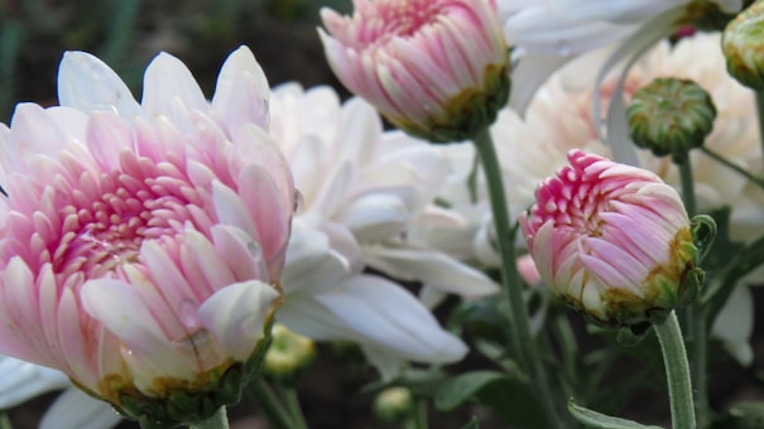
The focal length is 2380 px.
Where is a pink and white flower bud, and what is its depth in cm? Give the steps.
Pixel: (424, 54)
Opposite edges: (321, 14), (508, 87)
Span in pixels = √((508 − 321)² + (87 − 14)²) = 201 px
Actual span ≈ 3.0 cm
Depth = focal length × actual span ÷ span in pixels = 2380 × 3.0 ÷ 201 = 35.5 cm
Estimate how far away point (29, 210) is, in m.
0.28
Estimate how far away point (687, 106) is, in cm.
36.8
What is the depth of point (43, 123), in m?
0.29
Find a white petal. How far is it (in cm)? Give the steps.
Pixel: (374, 319)
Opposite edges: (286, 302), (462, 342)
Span in pixels = √((462 − 286)² + (342 − 302)²) = 180 px
Actual span ≈ 2.8 cm
Depth = focal length × actual span ÷ span in pixels = 2380 × 2.8 ÷ 180 = 37.0 cm
